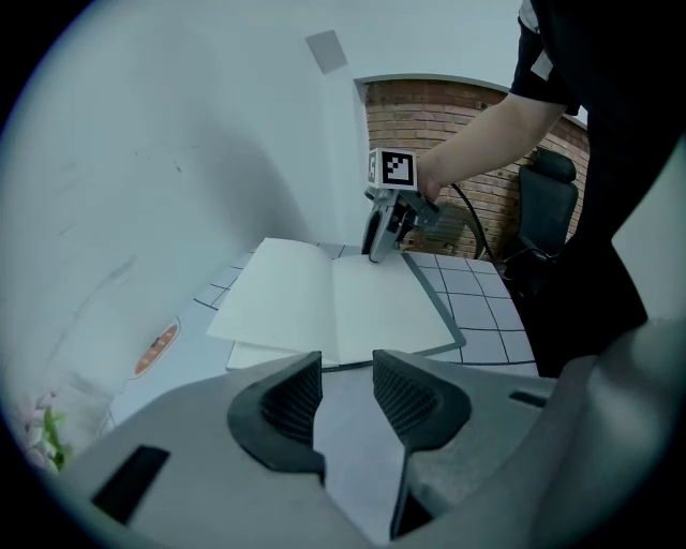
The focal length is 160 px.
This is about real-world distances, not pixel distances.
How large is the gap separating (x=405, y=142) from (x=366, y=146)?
0.26 m

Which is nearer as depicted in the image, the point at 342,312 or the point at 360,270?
the point at 342,312

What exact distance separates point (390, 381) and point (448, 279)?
0.26 metres

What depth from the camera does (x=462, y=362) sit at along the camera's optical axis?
0.15m

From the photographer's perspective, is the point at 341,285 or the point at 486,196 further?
the point at 486,196

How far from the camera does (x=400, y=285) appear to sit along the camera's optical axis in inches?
10.24

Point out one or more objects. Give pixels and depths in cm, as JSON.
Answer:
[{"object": "book", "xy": [337, 300], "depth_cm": 24.6}]

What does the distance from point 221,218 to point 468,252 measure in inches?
54.93

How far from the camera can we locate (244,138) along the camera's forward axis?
336 mm

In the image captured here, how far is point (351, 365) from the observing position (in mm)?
170

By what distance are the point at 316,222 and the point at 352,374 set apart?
73.9 centimetres

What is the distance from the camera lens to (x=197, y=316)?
0.24 m

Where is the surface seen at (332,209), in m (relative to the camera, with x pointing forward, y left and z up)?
(0.942, 0.073, 0.387)

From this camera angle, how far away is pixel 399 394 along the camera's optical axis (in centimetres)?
6.4

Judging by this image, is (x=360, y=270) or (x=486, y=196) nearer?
(x=360, y=270)

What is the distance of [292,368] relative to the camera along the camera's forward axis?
2.83 inches

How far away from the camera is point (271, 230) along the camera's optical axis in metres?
0.51

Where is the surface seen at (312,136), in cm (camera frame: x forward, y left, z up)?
(62.8, 15.4, 65.1)
